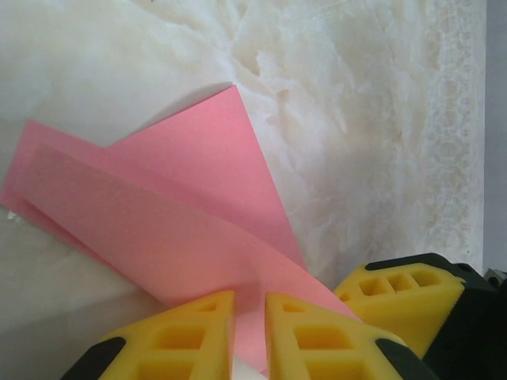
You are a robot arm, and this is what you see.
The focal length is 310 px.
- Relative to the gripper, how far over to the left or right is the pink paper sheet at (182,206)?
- 1.9 cm to the left or so.
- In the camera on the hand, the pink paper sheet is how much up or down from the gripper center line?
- You need 3.2 cm up.
